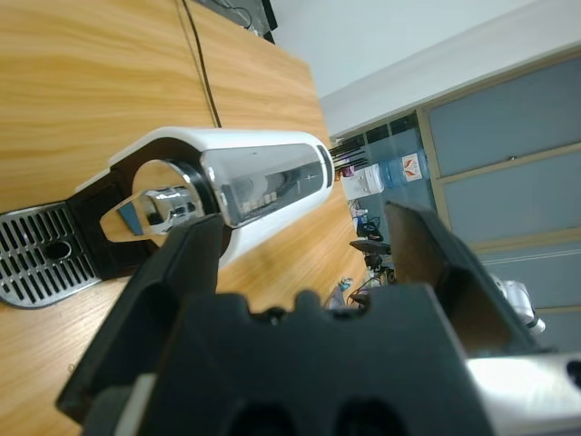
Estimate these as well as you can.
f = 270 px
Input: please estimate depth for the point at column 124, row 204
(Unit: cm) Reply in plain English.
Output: Looking through the camera, the point at column 124, row 204 is about 16.4 centimeters away.
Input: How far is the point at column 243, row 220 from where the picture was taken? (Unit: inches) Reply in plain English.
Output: The distance from the camera to the point at column 243, row 220 is 6.9 inches.
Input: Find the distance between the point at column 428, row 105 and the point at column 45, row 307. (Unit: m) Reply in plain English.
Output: In the real scene, the point at column 428, row 105 and the point at column 45, row 307 are separated by 2.631 meters, point to point.
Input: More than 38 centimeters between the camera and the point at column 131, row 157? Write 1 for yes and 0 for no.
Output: 0
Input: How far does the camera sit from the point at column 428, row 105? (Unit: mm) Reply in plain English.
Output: The camera sees the point at column 428, row 105 at a depth of 2218 millimeters.
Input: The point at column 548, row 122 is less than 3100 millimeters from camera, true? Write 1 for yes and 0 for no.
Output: 1
